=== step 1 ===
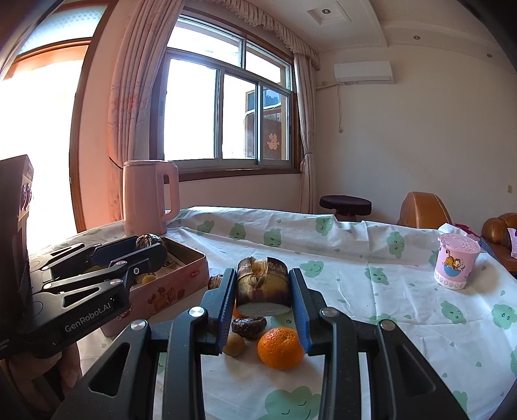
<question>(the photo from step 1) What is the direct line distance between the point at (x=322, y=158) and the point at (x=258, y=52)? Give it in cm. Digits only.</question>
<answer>160</answer>
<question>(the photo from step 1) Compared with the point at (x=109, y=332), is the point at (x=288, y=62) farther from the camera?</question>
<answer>Yes.</answer>
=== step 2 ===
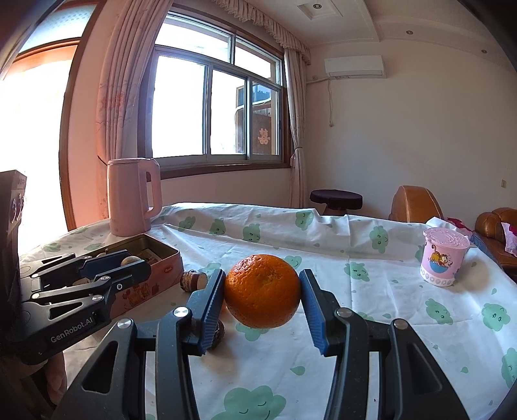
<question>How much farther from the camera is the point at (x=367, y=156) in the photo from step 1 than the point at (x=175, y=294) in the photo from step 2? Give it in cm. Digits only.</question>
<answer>183</answer>
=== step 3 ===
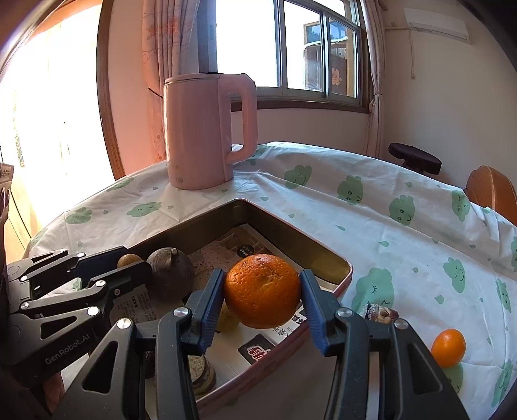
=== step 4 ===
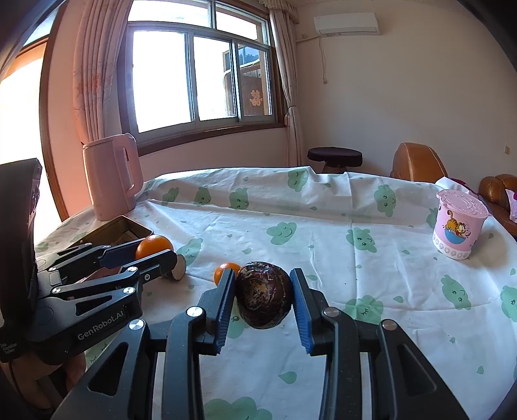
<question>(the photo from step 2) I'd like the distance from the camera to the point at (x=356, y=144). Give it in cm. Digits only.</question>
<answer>211</answer>
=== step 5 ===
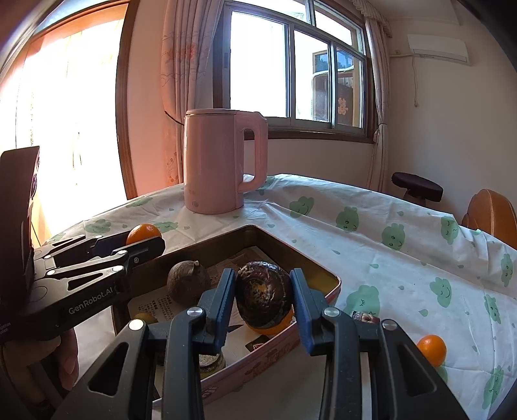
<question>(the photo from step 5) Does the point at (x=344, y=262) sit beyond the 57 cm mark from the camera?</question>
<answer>No.</answer>
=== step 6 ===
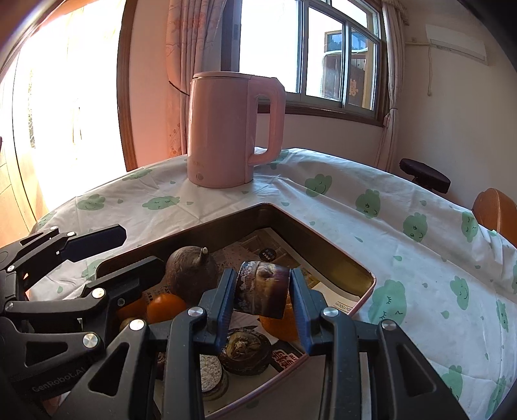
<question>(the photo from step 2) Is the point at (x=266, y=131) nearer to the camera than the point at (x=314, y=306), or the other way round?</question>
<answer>point at (x=314, y=306)</answer>
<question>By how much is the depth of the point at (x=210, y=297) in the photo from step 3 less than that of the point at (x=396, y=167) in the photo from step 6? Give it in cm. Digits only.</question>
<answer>177</answer>
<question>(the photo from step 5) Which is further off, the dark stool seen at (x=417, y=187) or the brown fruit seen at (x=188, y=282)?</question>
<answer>dark stool</answer>
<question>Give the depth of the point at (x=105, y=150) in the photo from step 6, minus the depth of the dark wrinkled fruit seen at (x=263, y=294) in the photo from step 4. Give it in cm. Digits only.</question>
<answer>63</answer>
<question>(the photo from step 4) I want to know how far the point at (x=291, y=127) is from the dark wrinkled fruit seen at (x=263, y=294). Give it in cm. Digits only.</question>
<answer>234</answer>
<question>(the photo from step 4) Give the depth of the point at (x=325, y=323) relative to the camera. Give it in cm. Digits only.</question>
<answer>7</answer>
